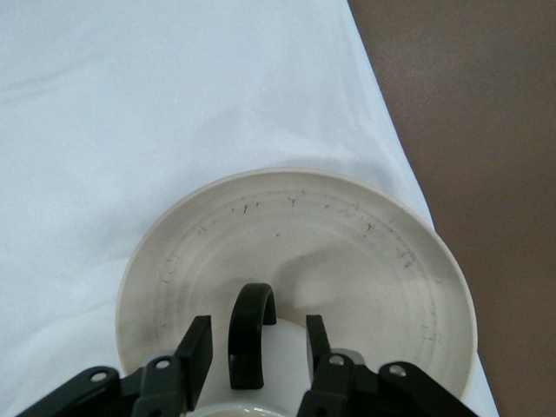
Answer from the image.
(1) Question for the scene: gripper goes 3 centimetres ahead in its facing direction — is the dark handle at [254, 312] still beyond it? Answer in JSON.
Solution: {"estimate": false}
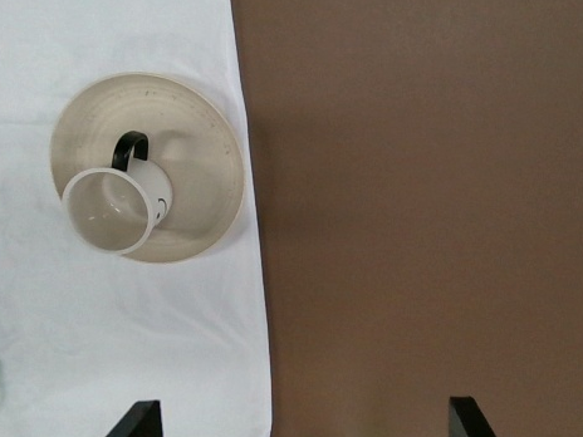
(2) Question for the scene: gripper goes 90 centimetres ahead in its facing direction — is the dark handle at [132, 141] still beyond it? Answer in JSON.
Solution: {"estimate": false}
